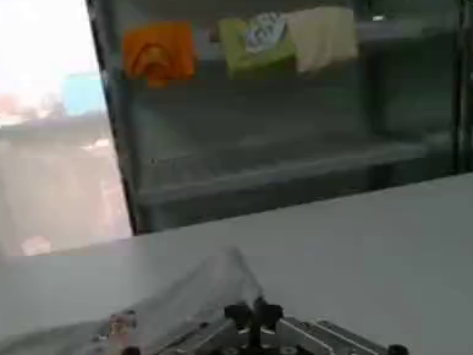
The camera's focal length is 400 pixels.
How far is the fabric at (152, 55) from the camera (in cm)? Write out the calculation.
Real size: about 17.8 cm
Opposite edges: (124, 58), (193, 51)
Size in pixels = sqrt((193 - 124)^2 + (58 - 51)^2) = 69 px
Distance from the camera = focal length * real size / size in pixels = 400 * 17.8 / 69 = 103.2 cm
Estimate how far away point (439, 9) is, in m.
1.121
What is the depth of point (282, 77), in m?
1.483
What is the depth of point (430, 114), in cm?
157.5
